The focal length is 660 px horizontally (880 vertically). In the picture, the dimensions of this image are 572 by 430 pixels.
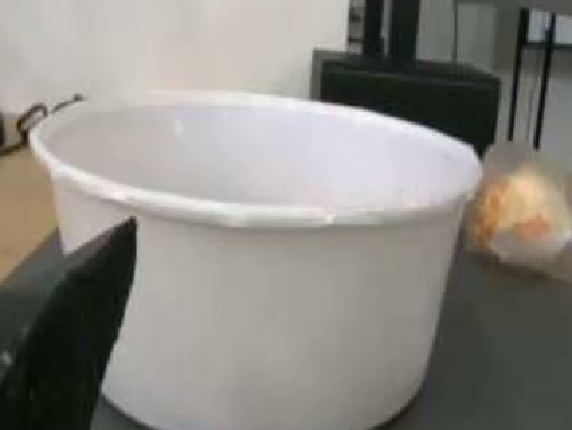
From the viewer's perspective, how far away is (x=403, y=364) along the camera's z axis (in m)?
0.296

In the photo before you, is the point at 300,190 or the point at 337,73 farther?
the point at 337,73

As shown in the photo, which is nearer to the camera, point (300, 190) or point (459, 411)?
point (459, 411)

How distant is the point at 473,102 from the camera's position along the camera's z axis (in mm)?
697

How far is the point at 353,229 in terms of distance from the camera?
248mm

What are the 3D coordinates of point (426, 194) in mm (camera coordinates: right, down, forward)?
(82, -9, 375)

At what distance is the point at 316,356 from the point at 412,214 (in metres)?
0.059

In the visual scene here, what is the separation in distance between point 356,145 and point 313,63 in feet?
1.117

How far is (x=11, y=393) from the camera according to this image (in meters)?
0.090

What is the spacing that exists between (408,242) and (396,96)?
0.442 m

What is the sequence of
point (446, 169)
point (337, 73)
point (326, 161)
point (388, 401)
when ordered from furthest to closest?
point (337, 73) → point (326, 161) → point (446, 169) → point (388, 401)

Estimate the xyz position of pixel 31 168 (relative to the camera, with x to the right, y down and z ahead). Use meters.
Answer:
(-0.244, -0.033, 0.652)

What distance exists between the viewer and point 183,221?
0.799ft

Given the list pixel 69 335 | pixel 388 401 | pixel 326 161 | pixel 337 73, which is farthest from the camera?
pixel 337 73

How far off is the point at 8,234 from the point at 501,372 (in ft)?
1.180

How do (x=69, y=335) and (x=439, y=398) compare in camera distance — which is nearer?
(x=69, y=335)

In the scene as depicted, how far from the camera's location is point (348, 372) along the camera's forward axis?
275mm

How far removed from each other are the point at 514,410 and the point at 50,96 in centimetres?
71.1

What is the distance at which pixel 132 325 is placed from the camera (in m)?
0.272

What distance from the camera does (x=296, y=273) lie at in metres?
0.249

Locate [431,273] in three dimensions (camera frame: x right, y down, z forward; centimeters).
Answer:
(6.6, 2.0, 28.8)

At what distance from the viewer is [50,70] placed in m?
0.865

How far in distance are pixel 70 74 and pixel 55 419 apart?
81.4 cm
